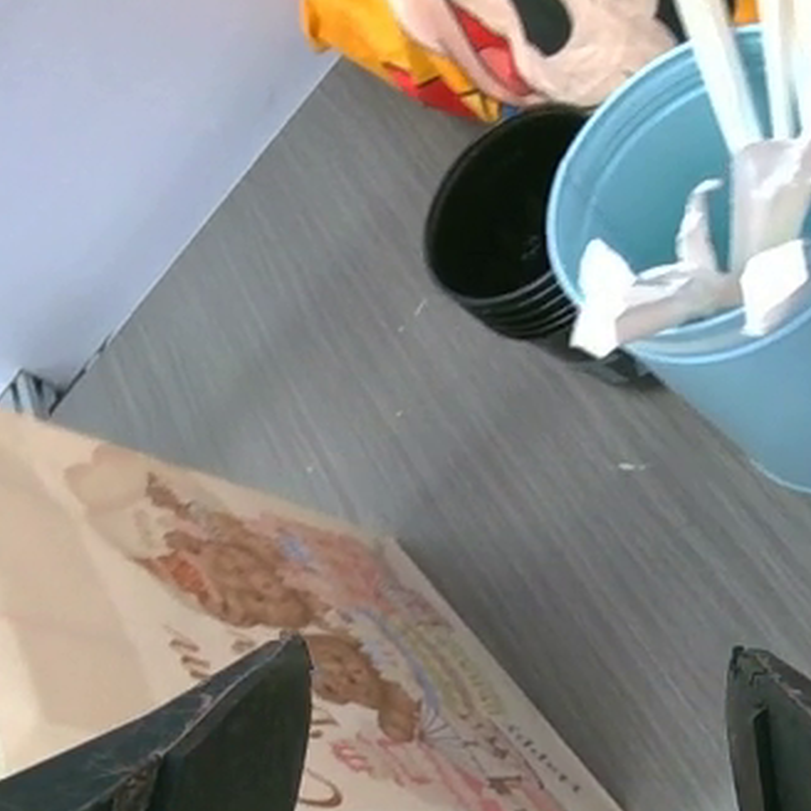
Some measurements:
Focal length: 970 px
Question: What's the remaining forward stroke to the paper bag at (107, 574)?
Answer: 11 centimeters

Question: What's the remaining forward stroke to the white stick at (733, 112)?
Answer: 22 centimeters

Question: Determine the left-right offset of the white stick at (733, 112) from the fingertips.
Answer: right: 7 centimeters

